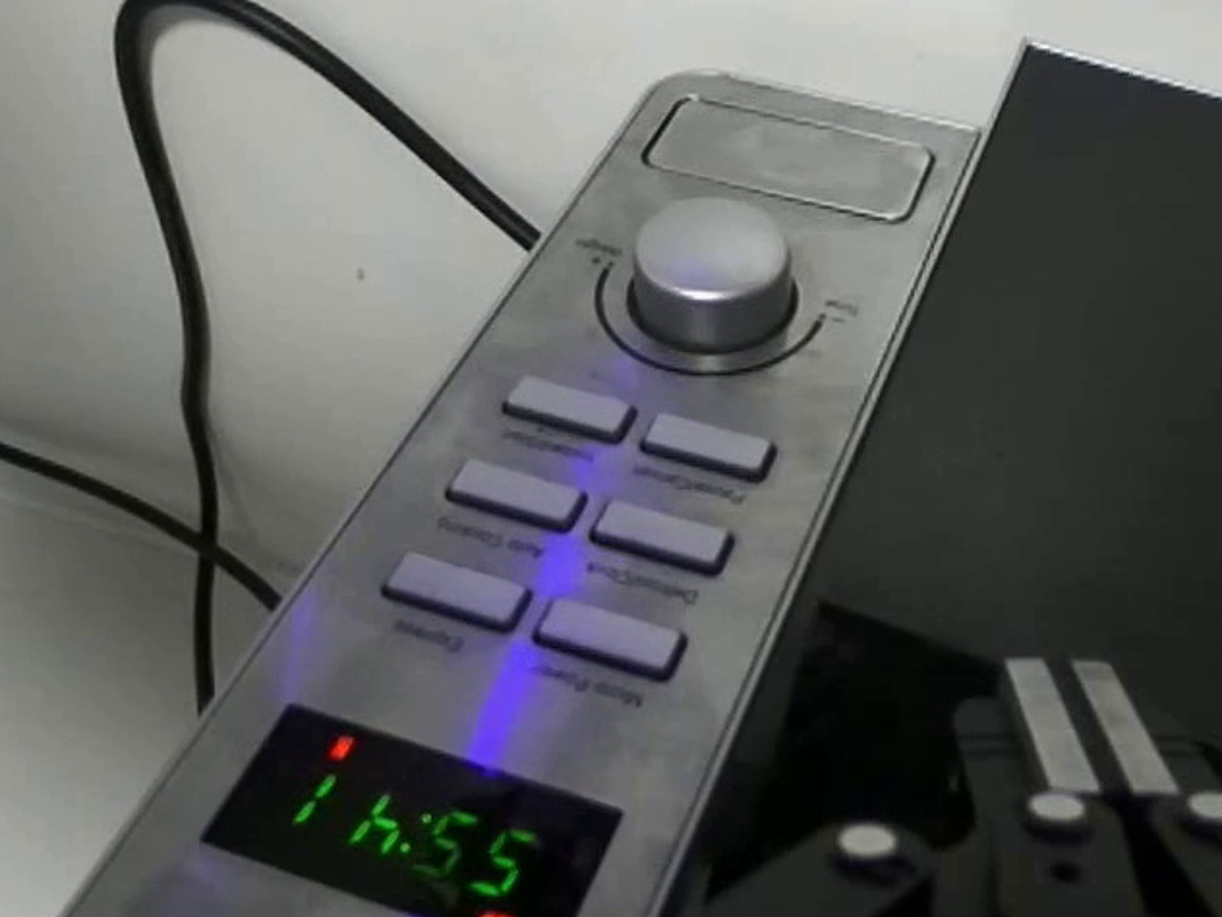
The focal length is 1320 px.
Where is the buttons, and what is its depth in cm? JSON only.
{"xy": [517, 494], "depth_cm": 22.8}
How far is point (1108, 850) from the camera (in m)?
0.116
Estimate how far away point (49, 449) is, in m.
0.577
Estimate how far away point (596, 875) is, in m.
0.189
